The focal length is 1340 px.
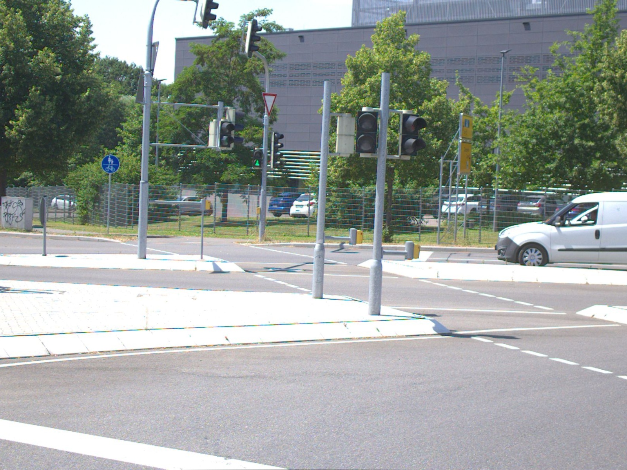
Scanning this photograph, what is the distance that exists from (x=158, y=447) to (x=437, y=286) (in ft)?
56.5

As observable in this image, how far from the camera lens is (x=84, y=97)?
5104 centimetres

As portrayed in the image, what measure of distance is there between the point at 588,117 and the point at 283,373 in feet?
128

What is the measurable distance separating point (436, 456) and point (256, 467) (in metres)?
1.24

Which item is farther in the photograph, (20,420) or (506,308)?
(506,308)

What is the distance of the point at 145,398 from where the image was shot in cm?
1036

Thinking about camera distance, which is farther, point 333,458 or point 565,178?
point 565,178

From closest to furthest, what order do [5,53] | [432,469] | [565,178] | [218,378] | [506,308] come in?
1. [432,469]
2. [218,378]
3. [506,308]
4. [565,178]
5. [5,53]

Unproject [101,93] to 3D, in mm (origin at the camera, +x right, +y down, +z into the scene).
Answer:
(-8079, -5373, 50964)

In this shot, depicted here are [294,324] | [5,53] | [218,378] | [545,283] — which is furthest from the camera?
[5,53]

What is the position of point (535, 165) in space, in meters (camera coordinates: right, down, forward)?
(8.18, -2.56, 49.74)

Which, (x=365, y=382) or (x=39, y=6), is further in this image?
(x=39, y=6)

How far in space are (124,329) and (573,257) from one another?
18319 millimetres

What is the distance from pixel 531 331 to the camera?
18.1 metres

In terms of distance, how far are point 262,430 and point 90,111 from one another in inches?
1702

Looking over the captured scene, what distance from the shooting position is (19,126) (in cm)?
4902

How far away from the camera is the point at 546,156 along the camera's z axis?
49.9 m

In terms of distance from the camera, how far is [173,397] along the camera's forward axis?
10.5 m

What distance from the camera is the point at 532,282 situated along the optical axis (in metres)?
26.7

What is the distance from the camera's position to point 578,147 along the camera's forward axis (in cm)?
4937

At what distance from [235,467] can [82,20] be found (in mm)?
45890

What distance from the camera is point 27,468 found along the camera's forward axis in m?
7.55

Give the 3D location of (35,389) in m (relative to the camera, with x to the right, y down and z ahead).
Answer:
(-2.22, 1.22, 10.67)
